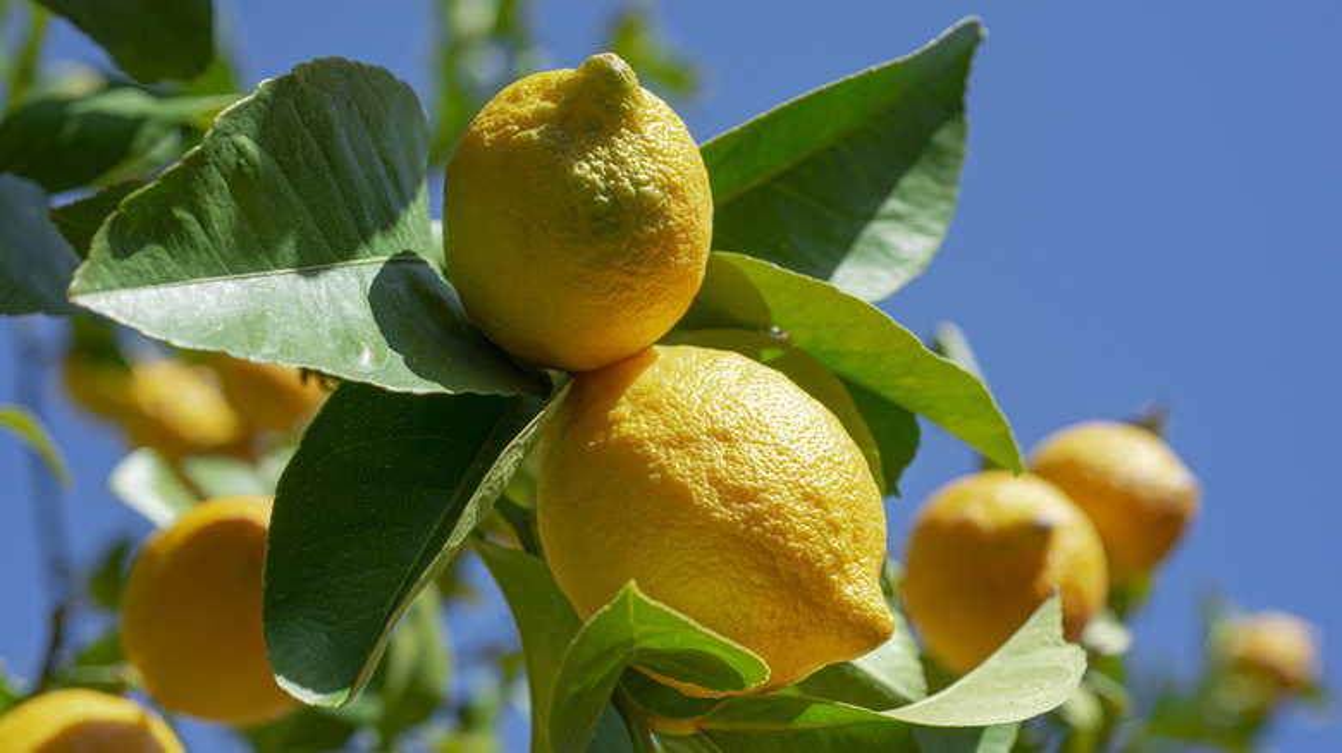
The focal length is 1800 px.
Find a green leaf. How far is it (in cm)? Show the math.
Position in the image: (301, 241)
Edge pixels: (129, 196), (546, 385)
Span in the image = sqrt((546 - 129)^2 + (385 - 196)^2) = 458 px
True span: about 8.9 cm
Distance = focal length * true span / span in the image = 1800 * 8.9 / 458 = 35.0 cm
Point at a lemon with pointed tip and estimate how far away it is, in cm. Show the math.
Position in the image: (716, 508)
Edge pixels: (561, 408), (892, 618)
Span in the image = sqrt((892 - 561)^2 + (618 - 408)^2) = 392 px
True span: about 7.9 cm
Distance = focal length * true span / span in the image = 1800 * 7.9 / 392 = 36.3 cm
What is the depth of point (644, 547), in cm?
35.7
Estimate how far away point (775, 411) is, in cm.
37.4
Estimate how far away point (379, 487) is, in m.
0.368
